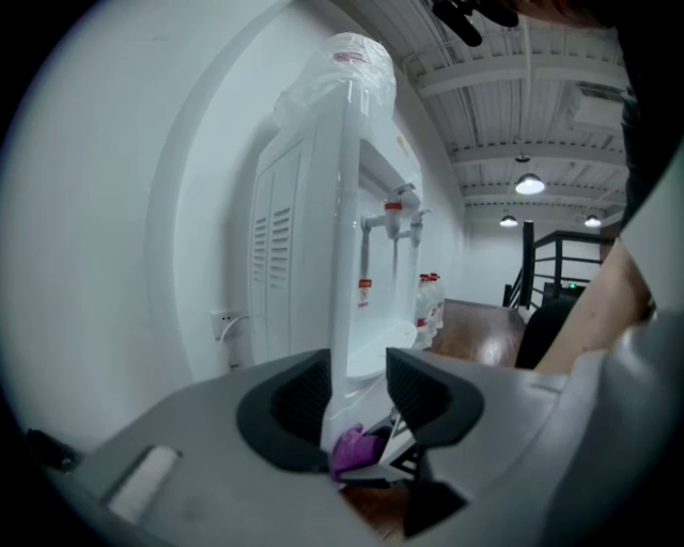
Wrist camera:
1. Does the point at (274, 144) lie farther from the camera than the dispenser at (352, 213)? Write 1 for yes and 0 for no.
1
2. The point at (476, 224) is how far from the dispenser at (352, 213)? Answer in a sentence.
Taking depth into account, the dispenser at (352, 213) and the point at (476, 224) are 5966 millimeters apart.
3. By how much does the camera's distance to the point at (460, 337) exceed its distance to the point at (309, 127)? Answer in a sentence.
From the camera, the point at (460, 337) is more distant than the point at (309, 127) by 1051 millimeters.
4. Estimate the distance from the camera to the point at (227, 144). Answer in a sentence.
The camera's distance to the point at (227, 144) comes out to 354 millimeters.
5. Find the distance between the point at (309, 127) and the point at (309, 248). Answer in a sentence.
The 3D distance between the point at (309, 127) and the point at (309, 248) comes to 180 millimeters.
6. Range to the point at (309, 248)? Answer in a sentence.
From the viewpoint of this photo, the point at (309, 248) is 180 millimeters away.
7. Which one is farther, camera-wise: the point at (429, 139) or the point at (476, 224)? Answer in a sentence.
Between the point at (429, 139) and the point at (476, 224), the more distant from the lens is the point at (476, 224).
